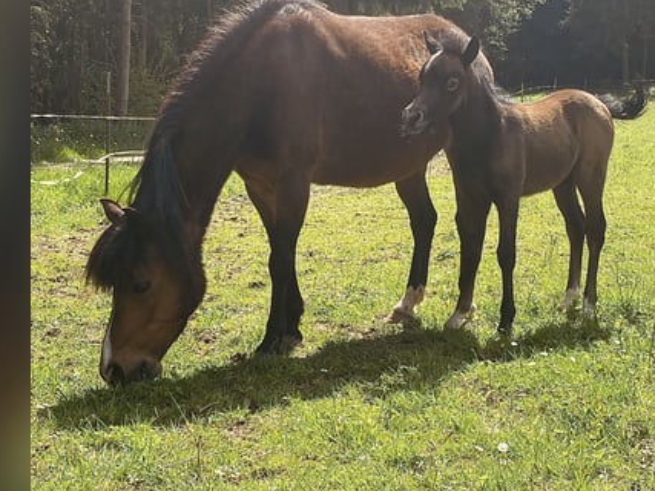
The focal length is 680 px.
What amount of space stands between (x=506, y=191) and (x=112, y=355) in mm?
1939

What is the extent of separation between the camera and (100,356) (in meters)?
2.61

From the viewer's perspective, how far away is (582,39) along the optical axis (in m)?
3.49

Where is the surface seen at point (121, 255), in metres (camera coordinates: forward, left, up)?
(2.45, 0.73, -0.03)

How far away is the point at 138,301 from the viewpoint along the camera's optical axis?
2.52m

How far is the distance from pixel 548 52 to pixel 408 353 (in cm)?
191

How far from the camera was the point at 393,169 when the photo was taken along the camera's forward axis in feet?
12.0

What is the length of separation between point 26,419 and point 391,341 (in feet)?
8.68

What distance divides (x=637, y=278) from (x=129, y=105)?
10.9ft

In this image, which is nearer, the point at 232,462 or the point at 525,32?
the point at 232,462

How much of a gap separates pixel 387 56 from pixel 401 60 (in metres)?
0.09

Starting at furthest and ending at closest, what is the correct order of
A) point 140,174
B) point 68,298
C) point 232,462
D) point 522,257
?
point 522,257 → point 68,298 → point 140,174 → point 232,462

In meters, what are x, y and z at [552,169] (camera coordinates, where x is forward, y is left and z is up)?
(3.49, -1.19, 0.40)

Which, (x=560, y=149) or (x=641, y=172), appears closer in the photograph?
(x=560, y=149)

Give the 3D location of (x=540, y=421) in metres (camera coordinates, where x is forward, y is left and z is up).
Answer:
(2.14, -0.68, -0.55)

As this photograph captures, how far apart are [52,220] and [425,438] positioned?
7.47 ft

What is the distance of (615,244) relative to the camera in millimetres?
3989

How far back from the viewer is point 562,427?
2111 mm

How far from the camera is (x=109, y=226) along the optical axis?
8.09ft

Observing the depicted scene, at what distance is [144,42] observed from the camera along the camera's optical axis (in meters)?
4.92

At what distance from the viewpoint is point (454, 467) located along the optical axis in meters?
1.90

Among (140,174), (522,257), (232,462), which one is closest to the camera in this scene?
(232,462)

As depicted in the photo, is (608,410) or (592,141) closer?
(608,410)
